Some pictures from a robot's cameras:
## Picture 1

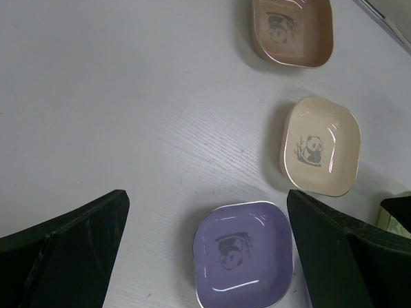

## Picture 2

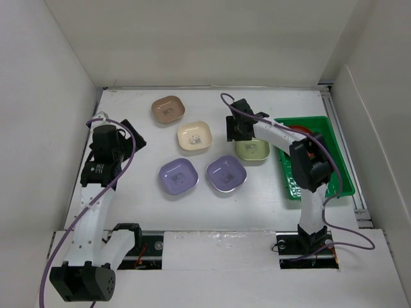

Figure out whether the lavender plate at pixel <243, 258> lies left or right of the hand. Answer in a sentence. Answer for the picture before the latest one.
To bring the tool in line with the lavender plate at pixel <243, 258>, nudge it right.

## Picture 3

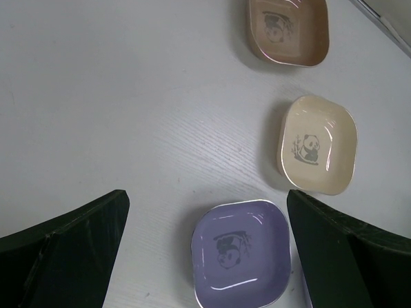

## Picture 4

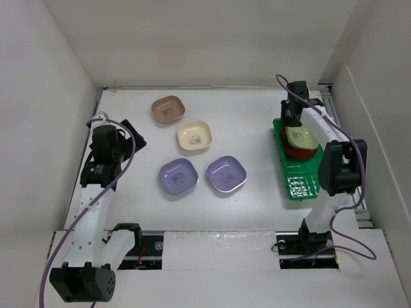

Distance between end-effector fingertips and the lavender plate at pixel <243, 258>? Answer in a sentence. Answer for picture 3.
The lavender plate at pixel <243, 258> sits 10.3 inches from the gripper's fingertips.

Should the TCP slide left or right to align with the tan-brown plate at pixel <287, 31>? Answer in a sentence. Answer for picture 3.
Horizontally, the tan-brown plate at pixel <287, 31> is offset from the gripper to the right.

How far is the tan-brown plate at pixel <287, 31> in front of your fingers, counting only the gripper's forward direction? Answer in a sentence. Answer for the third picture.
The axial distance from the jaws to the tan-brown plate at pixel <287, 31> is 14.0 inches.

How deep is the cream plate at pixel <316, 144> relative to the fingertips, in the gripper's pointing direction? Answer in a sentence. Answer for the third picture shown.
The forward offset of the cream plate at pixel <316, 144> from the gripper's fingertips along the approach axis is 8.8 inches.

